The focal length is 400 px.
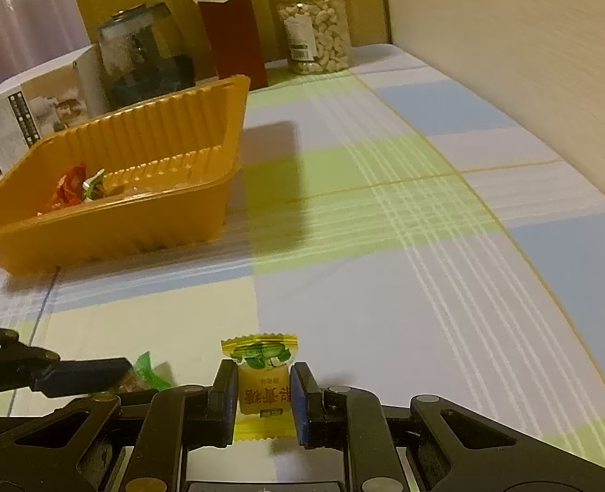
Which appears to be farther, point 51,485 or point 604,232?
point 604,232

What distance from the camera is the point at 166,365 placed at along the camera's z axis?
0.703 ft

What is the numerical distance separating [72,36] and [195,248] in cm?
141.6

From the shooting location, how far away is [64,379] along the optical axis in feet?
0.54

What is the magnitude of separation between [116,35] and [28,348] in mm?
470

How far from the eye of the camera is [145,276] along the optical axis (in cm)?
27.7

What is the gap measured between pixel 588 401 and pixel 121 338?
0.28m

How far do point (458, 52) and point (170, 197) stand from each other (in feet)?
1.39

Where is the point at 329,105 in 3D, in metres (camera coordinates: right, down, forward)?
(0.034, -0.168, 0.463)

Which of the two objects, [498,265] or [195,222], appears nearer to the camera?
[498,265]

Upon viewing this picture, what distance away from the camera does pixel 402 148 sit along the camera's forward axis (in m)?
0.36

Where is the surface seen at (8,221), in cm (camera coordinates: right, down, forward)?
(-29.0, -3.0, 32.4)

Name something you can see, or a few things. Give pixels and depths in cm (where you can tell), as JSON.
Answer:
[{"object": "dark red carton", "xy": [232, 36], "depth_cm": 48.8}, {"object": "glass jar", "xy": [143, 53]}, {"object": "tray", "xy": [168, 224], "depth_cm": 27.2}, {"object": "nut jar", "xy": [312, 28], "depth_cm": 50.9}, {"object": "wall", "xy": [560, 36], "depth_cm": 26.8}, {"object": "yellow-wrapped candy", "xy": [263, 384], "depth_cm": 13.5}]

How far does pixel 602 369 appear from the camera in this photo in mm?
166

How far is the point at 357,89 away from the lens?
0.49 m

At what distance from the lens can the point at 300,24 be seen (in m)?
0.51

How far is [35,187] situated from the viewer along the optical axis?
373mm

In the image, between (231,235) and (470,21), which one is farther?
(470,21)
